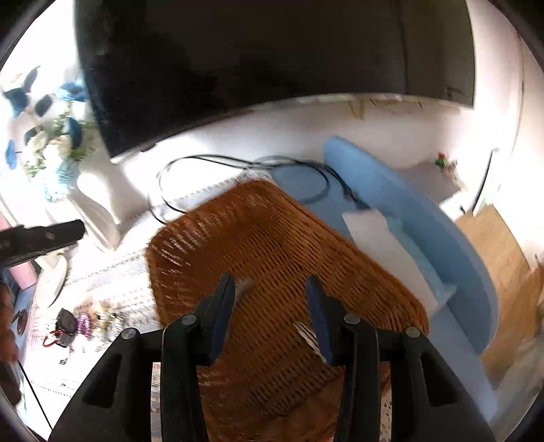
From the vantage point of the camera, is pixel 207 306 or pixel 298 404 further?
pixel 298 404

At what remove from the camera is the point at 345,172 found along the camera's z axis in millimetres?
349

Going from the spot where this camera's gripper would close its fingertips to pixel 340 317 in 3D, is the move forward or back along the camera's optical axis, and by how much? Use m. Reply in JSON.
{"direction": "back", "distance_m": 0.050}

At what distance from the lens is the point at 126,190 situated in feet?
1.172

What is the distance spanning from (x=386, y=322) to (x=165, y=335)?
6.77 inches

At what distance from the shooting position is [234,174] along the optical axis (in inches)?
16.66

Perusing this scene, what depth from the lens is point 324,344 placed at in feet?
0.234

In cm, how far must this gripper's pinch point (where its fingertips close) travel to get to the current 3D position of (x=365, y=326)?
7.0

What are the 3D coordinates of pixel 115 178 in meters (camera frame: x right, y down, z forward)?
(-0.317, -0.096, 0.332)

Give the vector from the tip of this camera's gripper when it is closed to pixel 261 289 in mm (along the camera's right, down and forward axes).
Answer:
(-11, 35, 98)

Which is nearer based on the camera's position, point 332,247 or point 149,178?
point 332,247

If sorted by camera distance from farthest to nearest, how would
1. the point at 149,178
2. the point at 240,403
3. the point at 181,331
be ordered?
the point at 149,178
the point at 240,403
the point at 181,331

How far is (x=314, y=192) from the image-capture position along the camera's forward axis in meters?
0.361

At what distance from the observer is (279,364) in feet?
0.547

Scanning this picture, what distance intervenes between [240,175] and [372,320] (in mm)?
361

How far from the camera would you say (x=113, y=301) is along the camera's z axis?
0.250 m

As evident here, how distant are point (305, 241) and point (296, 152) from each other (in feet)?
0.879

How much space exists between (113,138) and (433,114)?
2.688ft

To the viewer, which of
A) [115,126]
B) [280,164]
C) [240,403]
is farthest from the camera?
[280,164]

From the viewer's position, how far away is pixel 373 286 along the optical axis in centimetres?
16.2

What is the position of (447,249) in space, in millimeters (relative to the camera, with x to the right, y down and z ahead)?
(198, 26, 172)

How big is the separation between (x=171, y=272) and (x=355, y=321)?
0.224 m

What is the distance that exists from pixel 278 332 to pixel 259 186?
0.189 m

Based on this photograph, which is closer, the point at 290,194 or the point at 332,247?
the point at 332,247

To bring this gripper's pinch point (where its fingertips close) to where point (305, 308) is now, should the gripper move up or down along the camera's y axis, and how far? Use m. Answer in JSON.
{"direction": "down", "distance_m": 0.049}

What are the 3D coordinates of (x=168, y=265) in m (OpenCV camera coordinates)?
(-0.131, 0.049, 0.240)

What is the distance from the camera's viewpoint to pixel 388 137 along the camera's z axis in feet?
1.550
